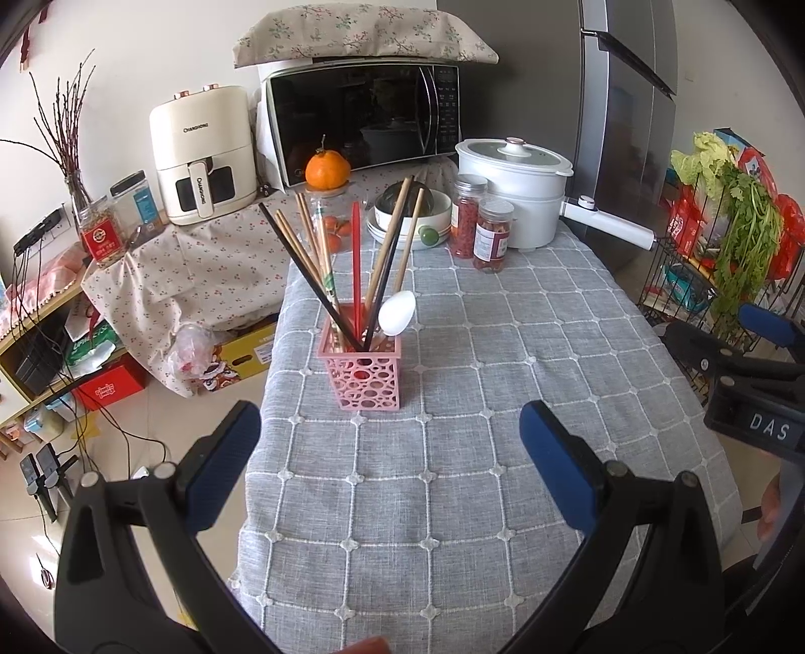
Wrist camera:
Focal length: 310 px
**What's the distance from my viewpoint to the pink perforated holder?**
29.4 cm

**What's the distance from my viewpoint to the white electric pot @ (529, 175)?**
43.3 cm

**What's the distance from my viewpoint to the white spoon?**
26.5 cm

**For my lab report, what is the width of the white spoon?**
2.9 cm

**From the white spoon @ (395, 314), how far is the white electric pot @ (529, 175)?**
36.2 cm

